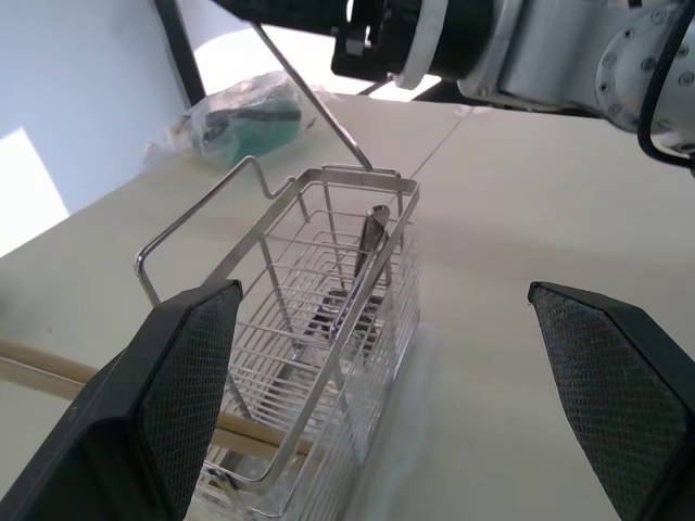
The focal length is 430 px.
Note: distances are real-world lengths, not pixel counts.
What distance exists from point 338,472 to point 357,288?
0.346 feet

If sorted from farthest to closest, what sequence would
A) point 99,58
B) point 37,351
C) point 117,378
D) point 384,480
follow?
1. point 99,58
2. point 384,480
3. point 37,351
4. point 117,378

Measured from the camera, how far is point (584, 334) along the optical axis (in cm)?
8.0

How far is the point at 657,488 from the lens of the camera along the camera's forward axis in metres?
0.062

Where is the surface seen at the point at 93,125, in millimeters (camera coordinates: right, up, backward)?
(-464, 255, -783)

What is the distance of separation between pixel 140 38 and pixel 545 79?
857 mm

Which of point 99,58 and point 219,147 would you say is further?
point 99,58

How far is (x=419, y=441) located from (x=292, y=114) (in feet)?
1.657

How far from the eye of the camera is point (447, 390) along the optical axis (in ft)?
1.010

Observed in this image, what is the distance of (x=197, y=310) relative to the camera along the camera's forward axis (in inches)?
2.98

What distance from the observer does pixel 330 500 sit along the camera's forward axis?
233 millimetres

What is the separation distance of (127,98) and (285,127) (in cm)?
39.8

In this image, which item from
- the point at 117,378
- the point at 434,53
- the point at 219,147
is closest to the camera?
the point at 117,378

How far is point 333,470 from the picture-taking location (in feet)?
0.740

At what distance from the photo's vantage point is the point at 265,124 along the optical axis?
1.983ft

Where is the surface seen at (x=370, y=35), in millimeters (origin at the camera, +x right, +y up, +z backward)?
(11, 103, -193)

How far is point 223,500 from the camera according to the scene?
15.6cm

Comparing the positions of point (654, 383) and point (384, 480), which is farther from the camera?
point (384, 480)

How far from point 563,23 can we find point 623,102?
46mm

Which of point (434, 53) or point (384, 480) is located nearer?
point (434, 53)

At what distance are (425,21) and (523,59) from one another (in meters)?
0.050

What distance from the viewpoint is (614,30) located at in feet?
0.614

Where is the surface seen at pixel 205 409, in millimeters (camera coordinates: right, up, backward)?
(-26, -27, -78)
